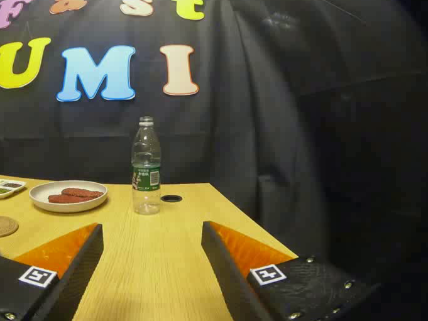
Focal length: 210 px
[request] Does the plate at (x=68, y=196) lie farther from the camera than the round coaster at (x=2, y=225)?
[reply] Yes
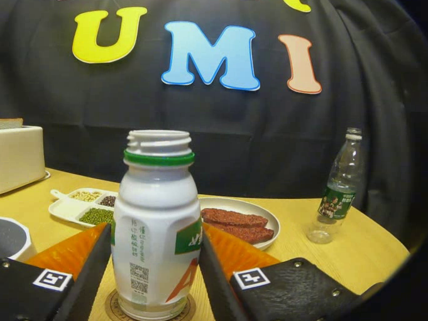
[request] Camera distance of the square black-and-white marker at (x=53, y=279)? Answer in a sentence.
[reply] The square black-and-white marker at (x=53, y=279) lies at roughly 5.2cm from the camera.
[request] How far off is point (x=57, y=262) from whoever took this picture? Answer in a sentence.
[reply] Point (x=57, y=262) lies at roughly 7.1cm from the camera.
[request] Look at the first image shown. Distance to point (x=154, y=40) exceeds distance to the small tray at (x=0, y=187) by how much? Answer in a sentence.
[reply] From the viewpoint, point (x=154, y=40) is farther than the small tray at (x=0, y=187) by approximately 42.8cm.
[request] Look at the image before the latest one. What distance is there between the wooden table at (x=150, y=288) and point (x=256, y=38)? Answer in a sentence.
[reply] distance from the wooden table at (x=150, y=288) to point (x=256, y=38) is roughly 108.6cm
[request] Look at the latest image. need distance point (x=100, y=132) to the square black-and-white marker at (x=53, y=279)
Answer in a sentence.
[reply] From point (x=100, y=132) to the square black-and-white marker at (x=53, y=279) it is 67.4cm.
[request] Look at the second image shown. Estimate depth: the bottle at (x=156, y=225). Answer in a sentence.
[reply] Along the camera's viewing axis, the bottle at (x=156, y=225) is 9.4cm out.
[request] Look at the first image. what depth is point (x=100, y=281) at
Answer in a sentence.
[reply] Looking through the camera, point (x=100, y=281) is about 16.7cm away.
